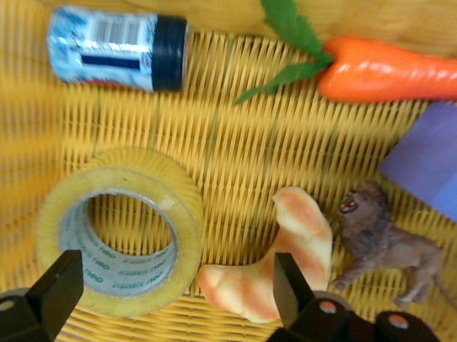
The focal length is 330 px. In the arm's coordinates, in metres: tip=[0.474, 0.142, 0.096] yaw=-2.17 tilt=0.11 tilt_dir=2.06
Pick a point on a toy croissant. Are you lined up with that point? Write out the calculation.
Toy croissant: at (308, 239)
Where the gripper would land: (189, 217)
Error right in the image ≈ 0.082 m
Error up in the image ≈ -0.025 m
Image right, in the arm's axes = (cos(yaw), sin(yaw)) = (cos(-2.17), sin(-2.17)) = (-0.564, -0.826)
Image up, in the arm's axes = (-sin(yaw), cos(yaw)) = (0.826, -0.564)
Move = error right × image right + error up × image up = 0.082 × (-0.564, -0.826) + (-0.025) × (0.826, -0.564) = (-0.067, -0.054) m
Goal = tip + move = (0.474, 0.142) + (-0.067, -0.054) = (0.407, 0.088) m
Distance to move = √((-0.067)² + (-0.054)²) = 0.086 m
Lined up (within 0.02 m)? 0.086 ≥ 0.02, so no
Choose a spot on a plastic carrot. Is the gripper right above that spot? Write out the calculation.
Plastic carrot: at (395, 70)
Where the gripper would land: (189, 217)
Error right in the image ≈ 0.128 m
Error up in the image ≈ 0.092 m
Image right, in the arm's axes = (cos(yaw), sin(yaw)) = (cos(-2.17), sin(-2.17)) = (-0.564, -0.826)
Image up, in the arm's axes = (-sin(yaw), cos(yaw)) = (0.826, -0.564)
Move = error right × image right + error up × image up = 0.128 × (-0.564, -0.826) + 0.092 × (0.826, -0.564) = (0.004, -0.158) m
Goal = tip + move = (0.474, 0.142) + (0.004, -0.158) = (0.478, -0.016) m
Distance to move = √(0.004² + (-0.158)²) = 0.158 m
Lined up (within 0.02 m)? 0.158 ≥ 0.02, so no
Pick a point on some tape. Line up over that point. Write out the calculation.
Tape: at (123, 228)
Where the gripper would land: (189, 217)
Error right in the image ≈ -0.061 m
Error up in the image ≈ -0.035 m
Image right, in the arm's axes = (cos(yaw), sin(yaw)) = (cos(-2.17), sin(-2.17)) = (-0.564, -0.826)
Image up, in the arm's axes = (-sin(yaw), cos(yaw)) = (0.826, -0.564)
Move = error right × image right + error up × image up = -0.061 × (-0.564, -0.826) + (-0.035) × (0.826, -0.564) = (0.005, 0.070) m
Goal = tip + move = (0.474, 0.142) + (0.005, 0.070) = (0.479, 0.212) m
Distance to move = √(0.005² + 0.070²) = 0.070 m
Already lined up (within 0.02 m)? 0.070 ≥ 0.02, so no
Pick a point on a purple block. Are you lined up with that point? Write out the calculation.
Purple block: at (437, 161)
Where the gripper would land: (189, 217)
Error right in the image ≈ 0.152 m
Error up in the image ≈ 0.038 m
Image right, in the arm's axes = (cos(yaw), sin(yaw)) = (cos(-2.17), sin(-2.17)) = (-0.564, -0.826)
Image up, in the arm's axes = (-sin(yaw), cos(yaw)) = (0.826, -0.564)
Move = error right × image right + error up × image up = 0.152 × (-0.564, -0.826) + 0.038 × (0.826, -0.564) = (-0.054, -0.147) m
Goal = tip + move = (0.474, 0.142) + (-0.054, -0.147) = (0.420, -0.005) m
Distance to move = √((-0.054)² + (-0.147)²) = 0.157 m
Lined up (within 0.02 m)? 0.157 ≥ 0.02, so no
